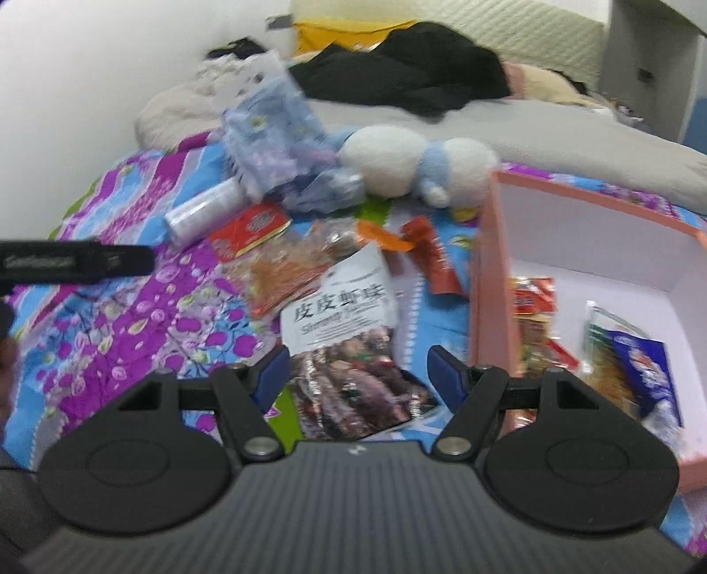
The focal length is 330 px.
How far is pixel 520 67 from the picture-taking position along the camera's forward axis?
0.906 metres

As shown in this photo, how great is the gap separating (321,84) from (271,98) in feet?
0.967

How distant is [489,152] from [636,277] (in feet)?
0.931

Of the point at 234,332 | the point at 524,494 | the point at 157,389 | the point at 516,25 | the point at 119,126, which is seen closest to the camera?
the point at 524,494

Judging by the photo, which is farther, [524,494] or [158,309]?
[158,309]

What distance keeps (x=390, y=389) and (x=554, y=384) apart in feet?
0.647

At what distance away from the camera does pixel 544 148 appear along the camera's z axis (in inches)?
20.59

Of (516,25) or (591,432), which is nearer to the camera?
(591,432)

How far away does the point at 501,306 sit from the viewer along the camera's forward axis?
0.665ft

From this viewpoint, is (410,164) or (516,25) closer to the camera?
(410,164)

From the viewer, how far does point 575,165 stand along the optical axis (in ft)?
1.649

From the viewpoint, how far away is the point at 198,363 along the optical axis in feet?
0.924

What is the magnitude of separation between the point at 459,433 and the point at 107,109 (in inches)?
61.18

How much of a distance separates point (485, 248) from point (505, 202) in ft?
0.276

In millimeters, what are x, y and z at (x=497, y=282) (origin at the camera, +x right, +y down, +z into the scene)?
(103, 7, 228)

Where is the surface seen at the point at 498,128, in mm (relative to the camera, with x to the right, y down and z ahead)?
(298, -309, 607)

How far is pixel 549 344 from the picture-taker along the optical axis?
277 mm

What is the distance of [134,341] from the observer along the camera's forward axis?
0.960 ft

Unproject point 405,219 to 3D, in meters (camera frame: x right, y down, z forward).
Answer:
(0.066, -0.076, 0.457)

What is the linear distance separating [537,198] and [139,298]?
487mm

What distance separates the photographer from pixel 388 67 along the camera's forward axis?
2.231ft

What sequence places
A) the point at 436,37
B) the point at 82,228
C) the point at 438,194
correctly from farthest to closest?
the point at 436,37, the point at 82,228, the point at 438,194

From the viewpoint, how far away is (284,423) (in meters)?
0.245
